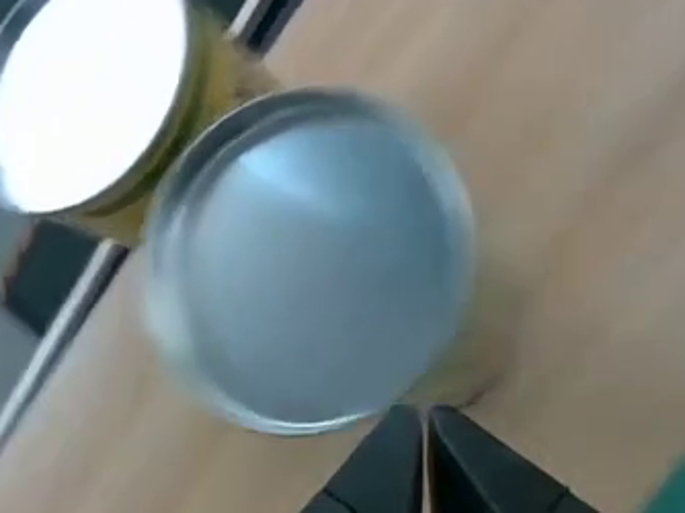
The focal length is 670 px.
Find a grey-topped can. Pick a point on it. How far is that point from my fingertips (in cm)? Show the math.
Where the fingertips would meet: at (424, 434), depth: about 11.0 cm
Grey-topped can: at (312, 261), depth: about 12.8 cm
Ahead = object depth - fingertip depth = 12.8 - 11.0 = 1.8 cm
Right of the fingertips: about -2.0 cm
Down from the fingertips: about -3.0 cm
Distance = sqrt(ahead^2 + right^2 + down^2) = sqrt(1.8^2 + (-2.0)^2 + (-3.0)^2) = 4.0 cm
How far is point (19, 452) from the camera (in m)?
0.265
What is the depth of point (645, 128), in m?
0.203
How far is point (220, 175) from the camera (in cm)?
13.7
